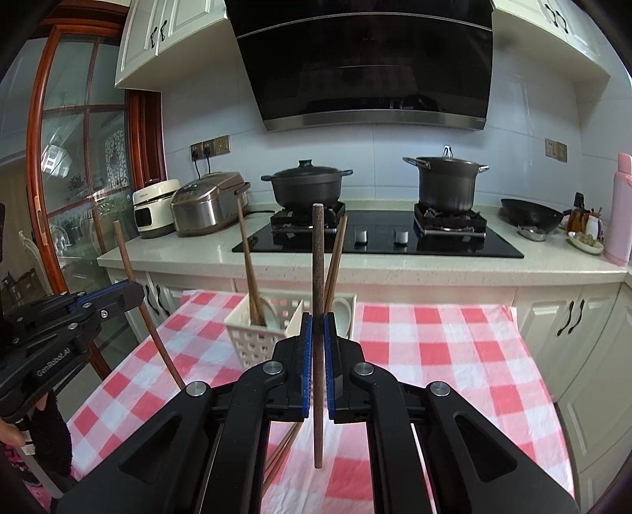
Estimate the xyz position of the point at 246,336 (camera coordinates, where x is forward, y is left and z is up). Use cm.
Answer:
(27.0, 8.4, -8.9)

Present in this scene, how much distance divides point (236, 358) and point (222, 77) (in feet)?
4.092

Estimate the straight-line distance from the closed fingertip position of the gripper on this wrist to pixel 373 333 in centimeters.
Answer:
34.6

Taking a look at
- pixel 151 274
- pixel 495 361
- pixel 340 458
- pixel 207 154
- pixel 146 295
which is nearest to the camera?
pixel 340 458

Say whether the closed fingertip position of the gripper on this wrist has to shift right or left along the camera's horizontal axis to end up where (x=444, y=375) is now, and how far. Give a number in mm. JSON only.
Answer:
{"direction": "right", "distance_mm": 203}

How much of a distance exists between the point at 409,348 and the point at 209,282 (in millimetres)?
535

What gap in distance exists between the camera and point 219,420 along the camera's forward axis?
62 mm

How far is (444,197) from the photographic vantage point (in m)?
0.616

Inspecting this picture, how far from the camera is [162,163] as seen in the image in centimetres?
113.8

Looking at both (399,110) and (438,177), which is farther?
(399,110)

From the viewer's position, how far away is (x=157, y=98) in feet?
3.147

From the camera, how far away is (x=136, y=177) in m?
1.053

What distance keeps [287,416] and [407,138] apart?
1052 mm

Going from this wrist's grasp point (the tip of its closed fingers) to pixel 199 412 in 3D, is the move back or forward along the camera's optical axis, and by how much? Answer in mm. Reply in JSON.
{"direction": "back", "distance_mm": 74}

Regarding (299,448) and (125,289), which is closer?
(125,289)

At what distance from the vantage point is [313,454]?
231 millimetres

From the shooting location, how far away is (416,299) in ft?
1.669

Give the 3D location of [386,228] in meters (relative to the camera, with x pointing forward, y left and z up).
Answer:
(0.714, -0.210, 0.099)

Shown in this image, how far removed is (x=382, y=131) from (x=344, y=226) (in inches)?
31.31

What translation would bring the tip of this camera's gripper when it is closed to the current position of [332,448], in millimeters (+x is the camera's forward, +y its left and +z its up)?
(110, -17, -197)

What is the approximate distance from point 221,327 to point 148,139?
1292 mm

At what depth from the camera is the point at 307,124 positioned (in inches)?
33.90

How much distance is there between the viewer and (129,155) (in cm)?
99.2

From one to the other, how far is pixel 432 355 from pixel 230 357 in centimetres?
36.2

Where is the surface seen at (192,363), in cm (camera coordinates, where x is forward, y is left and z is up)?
(38.6, 23.5, -19.2)

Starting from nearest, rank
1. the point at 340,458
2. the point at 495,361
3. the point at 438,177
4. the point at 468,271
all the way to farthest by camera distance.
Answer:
the point at 340,458
the point at 495,361
the point at 468,271
the point at 438,177

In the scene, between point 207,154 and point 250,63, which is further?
point 207,154
